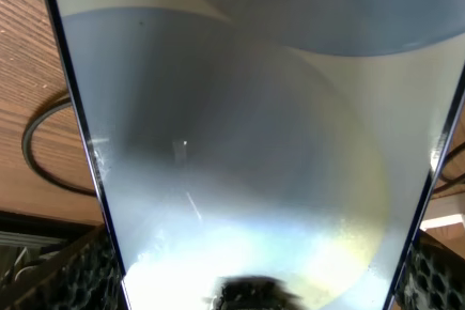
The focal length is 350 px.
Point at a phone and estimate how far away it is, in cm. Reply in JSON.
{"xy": [270, 46], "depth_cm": 6.2}
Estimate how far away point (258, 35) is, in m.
0.061
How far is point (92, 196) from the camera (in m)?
0.323
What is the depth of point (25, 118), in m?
0.200
